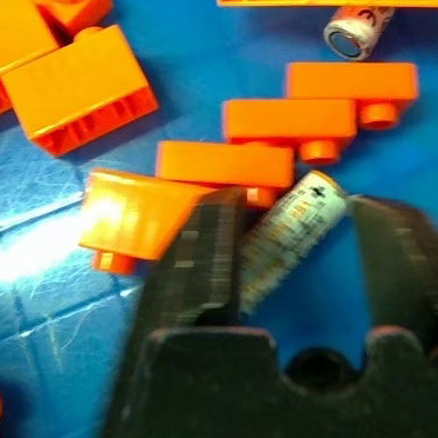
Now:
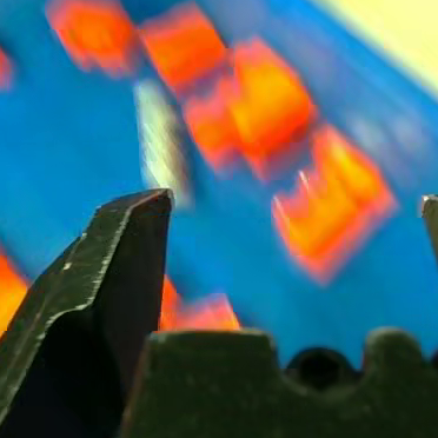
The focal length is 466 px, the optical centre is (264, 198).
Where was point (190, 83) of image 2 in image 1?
out of view
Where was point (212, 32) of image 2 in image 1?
out of view
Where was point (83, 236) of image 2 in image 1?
on the gripper
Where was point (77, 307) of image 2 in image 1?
on the gripper
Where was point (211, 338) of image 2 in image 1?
on the gripper
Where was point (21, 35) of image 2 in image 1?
out of view
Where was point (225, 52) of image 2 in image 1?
out of view
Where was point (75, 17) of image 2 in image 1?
out of view
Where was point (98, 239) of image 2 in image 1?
on the gripper
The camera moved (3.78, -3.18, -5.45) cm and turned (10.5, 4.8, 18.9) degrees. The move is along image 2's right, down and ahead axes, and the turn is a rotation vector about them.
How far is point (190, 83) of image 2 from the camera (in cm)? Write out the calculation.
Match in image 1: out of view, so can't triangulate
Depth by eye ≈ 20.7 cm
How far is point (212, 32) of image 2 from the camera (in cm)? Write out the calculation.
Match in image 1: out of view, so can't triangulate
Depth by eye ≈ 20.7 cm
